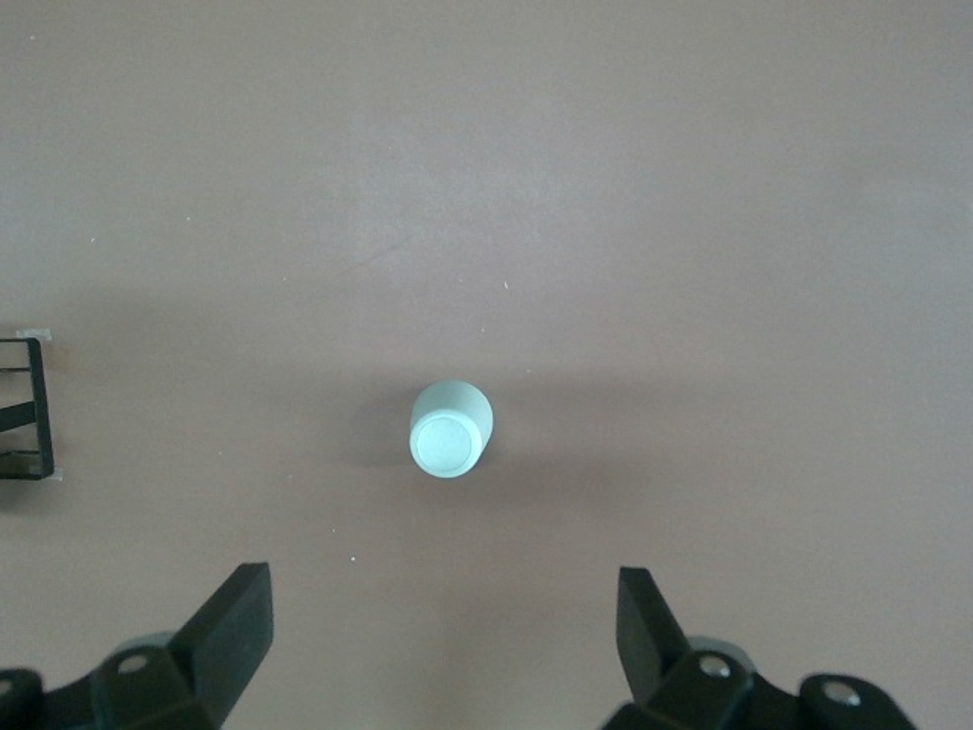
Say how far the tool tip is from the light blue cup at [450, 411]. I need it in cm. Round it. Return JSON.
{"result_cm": 30}
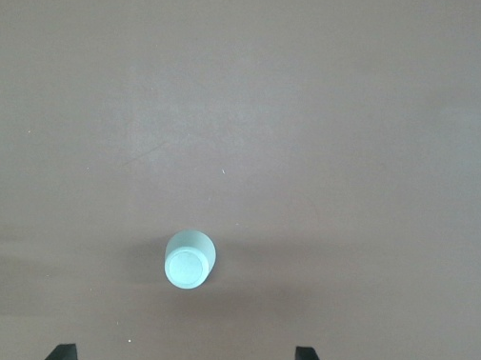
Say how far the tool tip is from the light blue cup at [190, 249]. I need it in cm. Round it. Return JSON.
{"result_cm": 31}
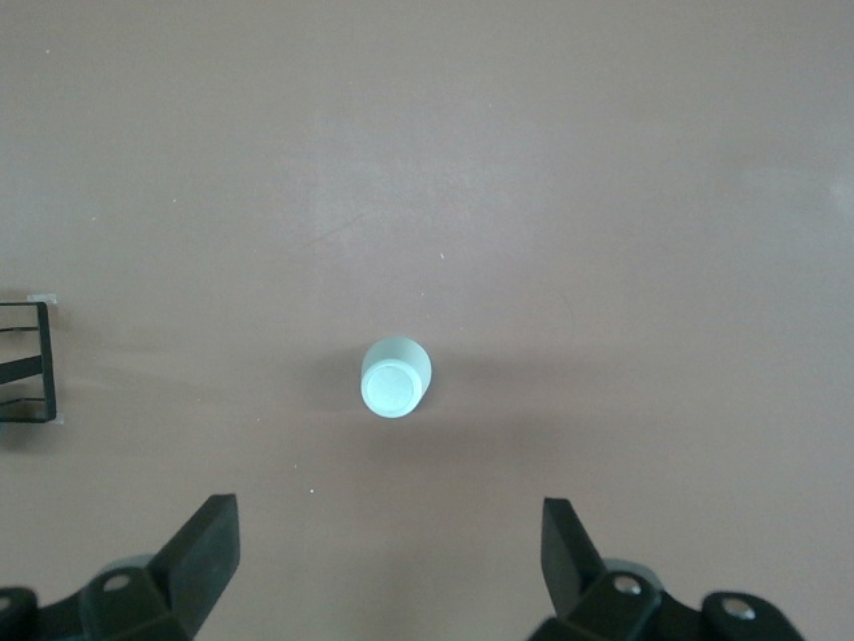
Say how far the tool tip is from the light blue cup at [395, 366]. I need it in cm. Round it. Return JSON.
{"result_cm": 31}
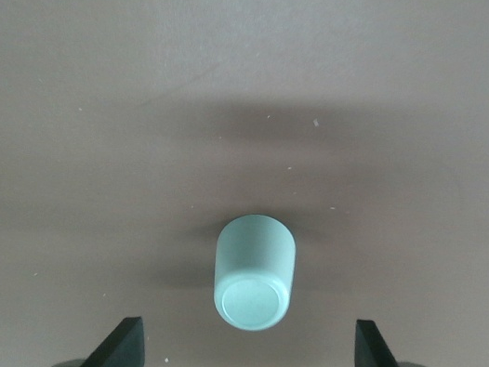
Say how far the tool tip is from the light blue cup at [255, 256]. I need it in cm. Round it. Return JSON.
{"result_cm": 12}
